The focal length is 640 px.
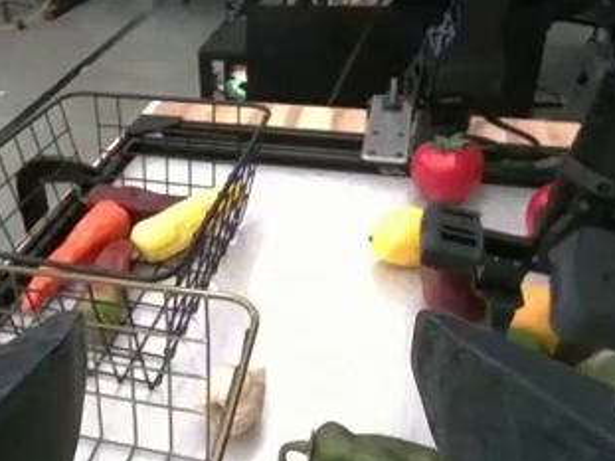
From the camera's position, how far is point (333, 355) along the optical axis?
0.513 meters

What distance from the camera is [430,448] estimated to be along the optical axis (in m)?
0.405

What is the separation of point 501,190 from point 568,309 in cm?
39.8

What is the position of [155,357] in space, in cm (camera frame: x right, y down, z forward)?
(-12.0, 10.0, 49.2)

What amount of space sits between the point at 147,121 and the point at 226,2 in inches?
168.83

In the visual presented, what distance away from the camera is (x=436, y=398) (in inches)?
4.06

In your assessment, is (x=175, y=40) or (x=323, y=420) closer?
(x=323, y=420)

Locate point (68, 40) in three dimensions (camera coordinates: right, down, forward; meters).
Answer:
(-1.612, -1.288, 4.114)

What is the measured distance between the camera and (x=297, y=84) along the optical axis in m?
2.026

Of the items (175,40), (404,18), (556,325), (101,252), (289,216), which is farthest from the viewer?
(175,40)

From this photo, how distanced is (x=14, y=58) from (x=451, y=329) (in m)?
4.297

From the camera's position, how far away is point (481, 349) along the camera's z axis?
9.4cm

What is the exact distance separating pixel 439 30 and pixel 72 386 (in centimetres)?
65.2

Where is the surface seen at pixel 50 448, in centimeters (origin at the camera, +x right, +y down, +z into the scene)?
(-3.5, 2.9, 8.2)

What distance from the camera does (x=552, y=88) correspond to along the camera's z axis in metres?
3.009

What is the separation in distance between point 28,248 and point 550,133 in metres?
0.636

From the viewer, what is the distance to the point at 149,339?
511mm

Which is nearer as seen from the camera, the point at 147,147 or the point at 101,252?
the point at 101,252

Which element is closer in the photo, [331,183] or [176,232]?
[176,232]

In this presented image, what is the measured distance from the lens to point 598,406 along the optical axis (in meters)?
0.078

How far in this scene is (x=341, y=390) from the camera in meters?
0.481

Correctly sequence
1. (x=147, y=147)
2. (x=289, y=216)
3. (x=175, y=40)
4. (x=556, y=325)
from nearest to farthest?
(x=556, y=325), (x=289, y=216), (x=147, y=147), (x=175, y=40)

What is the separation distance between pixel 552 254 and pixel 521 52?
6.124 feet
